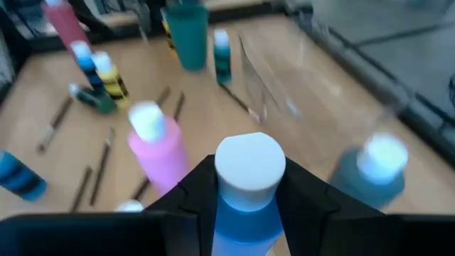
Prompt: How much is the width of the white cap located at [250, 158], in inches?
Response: Something like 1.0 inches.

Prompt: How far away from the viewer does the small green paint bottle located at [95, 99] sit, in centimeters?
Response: Around 42.2 centimeters.

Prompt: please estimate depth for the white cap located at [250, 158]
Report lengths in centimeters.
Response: Its depth is about 8.9 centimeters.

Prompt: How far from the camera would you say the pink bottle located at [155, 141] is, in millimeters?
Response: It's about 207 millimeters away.

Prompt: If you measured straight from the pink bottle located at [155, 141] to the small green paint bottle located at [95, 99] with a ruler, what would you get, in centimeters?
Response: Somewhere around 28.5 centimeters.

